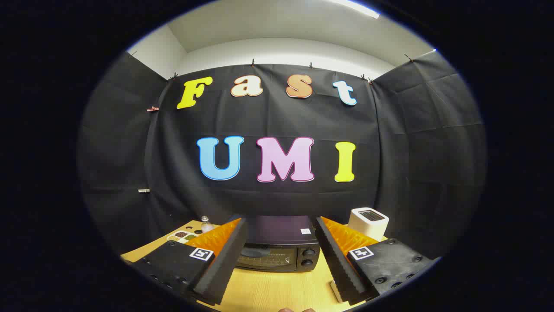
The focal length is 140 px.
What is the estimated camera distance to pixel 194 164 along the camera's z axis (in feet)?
2.647

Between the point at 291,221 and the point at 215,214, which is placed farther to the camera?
the point at 215,214

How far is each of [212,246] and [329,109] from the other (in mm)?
1052

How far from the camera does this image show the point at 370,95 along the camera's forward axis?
962 millimetres

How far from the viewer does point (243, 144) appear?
84.8 cm

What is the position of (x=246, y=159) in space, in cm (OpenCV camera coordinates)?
(-21.4, -1.5, 84.7)

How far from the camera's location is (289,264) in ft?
1.052

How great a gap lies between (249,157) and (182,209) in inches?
25.90

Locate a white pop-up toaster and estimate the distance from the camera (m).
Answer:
(368,221), 0.439 m

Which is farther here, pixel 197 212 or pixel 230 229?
pixel 197 212

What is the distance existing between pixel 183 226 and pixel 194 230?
10.9 cm

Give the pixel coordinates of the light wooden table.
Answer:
[277, 290]

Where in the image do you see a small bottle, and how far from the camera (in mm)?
(206, 224), 475 mm

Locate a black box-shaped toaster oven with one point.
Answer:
[281,245]

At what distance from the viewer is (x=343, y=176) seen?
34.91 inches

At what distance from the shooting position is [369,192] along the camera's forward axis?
0.904 meters

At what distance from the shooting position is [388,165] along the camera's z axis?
883 mm

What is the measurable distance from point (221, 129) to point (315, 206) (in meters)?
0.830

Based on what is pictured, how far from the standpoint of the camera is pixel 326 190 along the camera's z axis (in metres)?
0.868

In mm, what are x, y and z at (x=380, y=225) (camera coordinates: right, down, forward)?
(392, 289, 403)

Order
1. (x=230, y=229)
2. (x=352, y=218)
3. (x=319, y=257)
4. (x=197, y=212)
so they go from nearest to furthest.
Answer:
(x=230, y=229) < (x=319, y=257) < (x=352, y=218) < (x=197, y=212)
